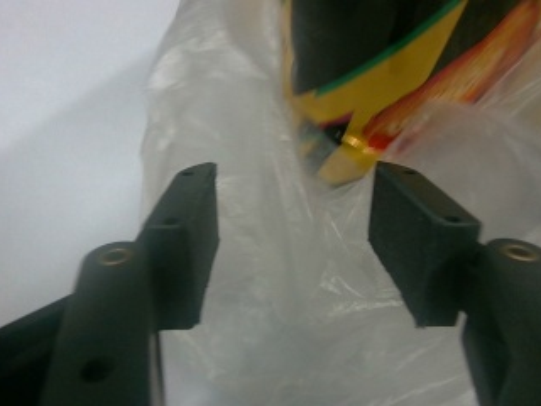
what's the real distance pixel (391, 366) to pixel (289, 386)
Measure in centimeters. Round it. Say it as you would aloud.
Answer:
Four centimetres.
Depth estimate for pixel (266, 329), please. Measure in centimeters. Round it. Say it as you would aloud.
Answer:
Thirteen centimetres.
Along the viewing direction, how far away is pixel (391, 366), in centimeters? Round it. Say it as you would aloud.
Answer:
Thirteen centimetres.
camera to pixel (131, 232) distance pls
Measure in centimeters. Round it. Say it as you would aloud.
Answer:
Fifteen centimetres.
